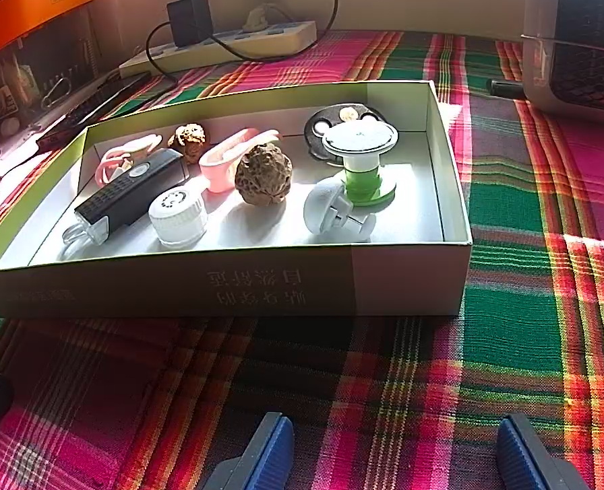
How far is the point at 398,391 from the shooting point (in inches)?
4.90

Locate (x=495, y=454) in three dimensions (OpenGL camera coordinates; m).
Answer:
(0.056, -0.062, -0.102)

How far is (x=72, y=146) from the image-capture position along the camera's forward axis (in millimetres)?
260

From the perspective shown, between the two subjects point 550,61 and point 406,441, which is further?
point 550,61

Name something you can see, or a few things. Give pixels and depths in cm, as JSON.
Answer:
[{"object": "filled box", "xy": [233, 285], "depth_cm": 14.4}, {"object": "heater", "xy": [597, 43], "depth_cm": 20.9}]

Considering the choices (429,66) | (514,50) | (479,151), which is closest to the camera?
(479,151)

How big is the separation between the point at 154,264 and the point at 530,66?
27.9cm

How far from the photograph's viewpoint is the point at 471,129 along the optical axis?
0.248 m

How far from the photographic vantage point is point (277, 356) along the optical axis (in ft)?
0.471

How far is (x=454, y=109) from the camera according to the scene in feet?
0.904

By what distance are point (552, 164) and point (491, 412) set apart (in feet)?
0.547

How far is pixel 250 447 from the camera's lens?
0.094 m

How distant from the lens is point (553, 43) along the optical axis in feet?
0.732

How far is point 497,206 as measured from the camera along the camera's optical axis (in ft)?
0.614

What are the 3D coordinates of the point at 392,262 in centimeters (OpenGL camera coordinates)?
(2.8, -0.5, -12.8)

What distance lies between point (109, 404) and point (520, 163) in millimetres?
240

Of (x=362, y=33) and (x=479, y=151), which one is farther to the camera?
(x=362, y=33)

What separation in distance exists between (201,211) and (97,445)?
0.115 metres
